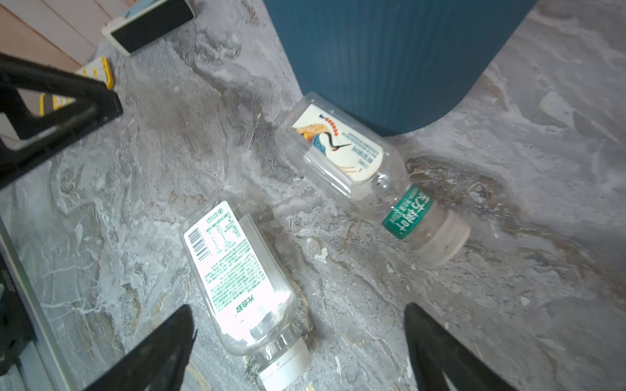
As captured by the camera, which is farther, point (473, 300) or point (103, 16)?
point (103, 16)

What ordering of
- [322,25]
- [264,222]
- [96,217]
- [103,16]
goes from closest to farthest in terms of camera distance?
[322,25], [264,222], [96,217], [103,16]

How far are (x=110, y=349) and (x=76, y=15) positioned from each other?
1.956ft

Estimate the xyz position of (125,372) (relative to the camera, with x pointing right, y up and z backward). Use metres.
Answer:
(-0.048, -0.048, -0.061)

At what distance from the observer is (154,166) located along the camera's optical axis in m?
0.30

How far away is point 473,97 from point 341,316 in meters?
0.23

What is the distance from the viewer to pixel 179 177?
28.4cm

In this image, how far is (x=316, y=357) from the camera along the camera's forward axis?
7.36 inches

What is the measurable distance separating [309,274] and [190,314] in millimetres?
131

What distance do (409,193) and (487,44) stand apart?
0.343 ft

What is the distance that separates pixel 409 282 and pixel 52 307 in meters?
0.42

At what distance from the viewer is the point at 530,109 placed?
200mm

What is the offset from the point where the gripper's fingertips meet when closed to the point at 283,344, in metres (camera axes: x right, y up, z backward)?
(-0.009, -0.055, -0.066)

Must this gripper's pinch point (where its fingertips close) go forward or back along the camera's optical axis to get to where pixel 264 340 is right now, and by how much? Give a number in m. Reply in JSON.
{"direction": "forward", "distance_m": 0.068}

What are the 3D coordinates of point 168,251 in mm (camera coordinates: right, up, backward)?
(-150, -66, -256)

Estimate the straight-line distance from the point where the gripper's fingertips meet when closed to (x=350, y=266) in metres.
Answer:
0.12

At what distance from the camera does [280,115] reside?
0.888 ft

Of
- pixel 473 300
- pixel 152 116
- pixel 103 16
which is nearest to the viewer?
pixel 473 300

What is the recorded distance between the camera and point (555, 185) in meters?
0.18

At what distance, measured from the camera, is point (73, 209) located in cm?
31.9

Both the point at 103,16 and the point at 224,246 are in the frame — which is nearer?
the point at 224,246

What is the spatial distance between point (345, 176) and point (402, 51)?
0.08 m

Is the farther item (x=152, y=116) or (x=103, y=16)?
(x=103, y=16)

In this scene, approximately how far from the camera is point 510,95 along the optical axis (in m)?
0.21

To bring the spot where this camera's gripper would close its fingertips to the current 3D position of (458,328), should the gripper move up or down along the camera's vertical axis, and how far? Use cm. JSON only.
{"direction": "down", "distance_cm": 4.9}

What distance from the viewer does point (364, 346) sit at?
18.1cm

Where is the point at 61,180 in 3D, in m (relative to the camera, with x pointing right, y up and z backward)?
(-0.372, 0.016, -0.345)
